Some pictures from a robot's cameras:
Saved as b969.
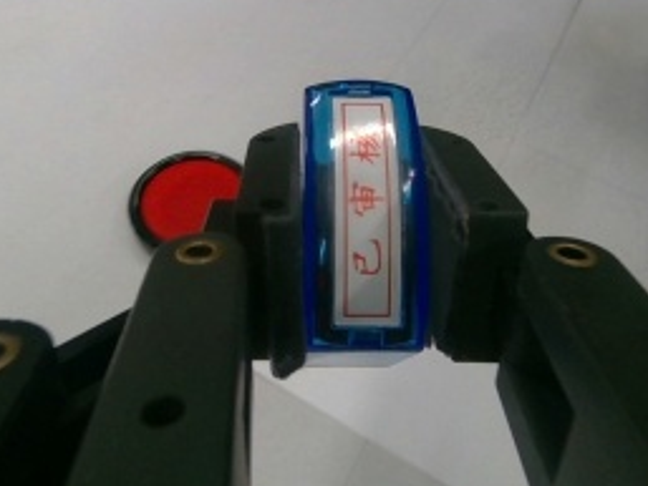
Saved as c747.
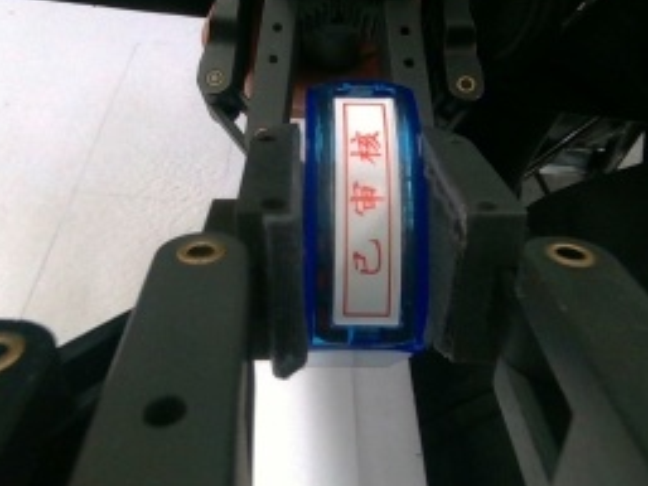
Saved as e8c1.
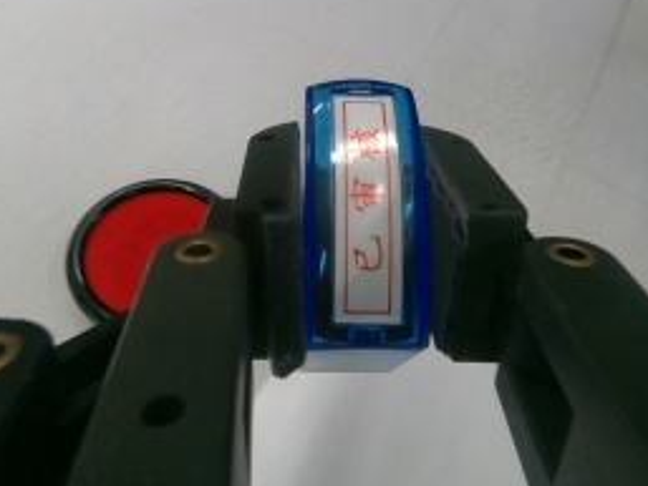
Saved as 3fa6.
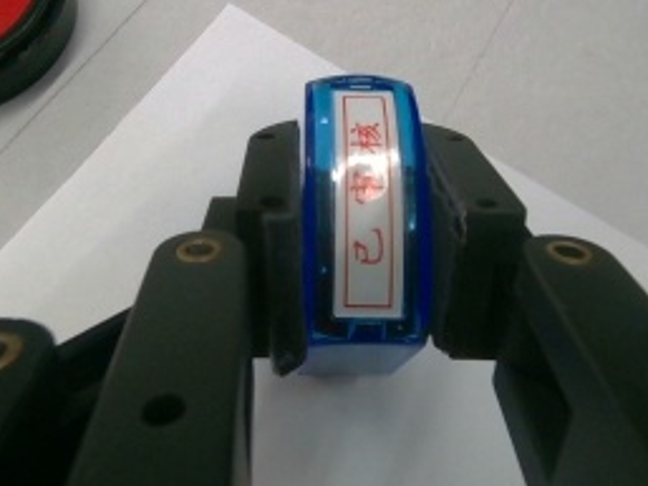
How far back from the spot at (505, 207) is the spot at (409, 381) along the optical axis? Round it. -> 0.05 m.
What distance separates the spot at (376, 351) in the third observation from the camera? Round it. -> 0.10 m.
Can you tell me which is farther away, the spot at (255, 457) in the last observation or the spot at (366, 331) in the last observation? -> The spot at (255, 457) in the last observation.
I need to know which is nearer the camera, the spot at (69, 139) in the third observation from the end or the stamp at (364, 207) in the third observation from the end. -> The stamp at (364, 207) in the third observation from the end.
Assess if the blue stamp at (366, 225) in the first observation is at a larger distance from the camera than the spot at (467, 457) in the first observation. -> No.
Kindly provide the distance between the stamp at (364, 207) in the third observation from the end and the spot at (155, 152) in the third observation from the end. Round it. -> 0.30 m.
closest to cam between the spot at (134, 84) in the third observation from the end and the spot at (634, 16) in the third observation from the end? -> The spot at (634, 16) in the third observation from the end.
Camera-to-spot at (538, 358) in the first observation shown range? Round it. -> 0.08 m.
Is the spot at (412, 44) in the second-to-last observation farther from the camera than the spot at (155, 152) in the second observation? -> No.
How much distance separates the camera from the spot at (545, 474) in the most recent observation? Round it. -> 0.07 m.
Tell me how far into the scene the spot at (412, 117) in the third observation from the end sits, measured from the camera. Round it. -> 0.11 m.
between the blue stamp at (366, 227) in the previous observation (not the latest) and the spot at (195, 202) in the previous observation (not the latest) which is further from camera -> The spot at (195, 202) in the previous observation (not the latest).
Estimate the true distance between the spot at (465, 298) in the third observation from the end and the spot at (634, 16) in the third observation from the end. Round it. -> 0.29 m.
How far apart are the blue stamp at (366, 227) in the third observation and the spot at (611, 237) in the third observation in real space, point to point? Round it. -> 0.21 m.
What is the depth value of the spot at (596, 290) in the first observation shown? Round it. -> 0.07 m.
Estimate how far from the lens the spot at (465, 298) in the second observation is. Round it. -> 0.09 m.
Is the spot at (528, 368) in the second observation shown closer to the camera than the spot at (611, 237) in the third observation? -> Yes.
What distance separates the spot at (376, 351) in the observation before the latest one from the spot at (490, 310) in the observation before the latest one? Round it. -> 0.02 m.
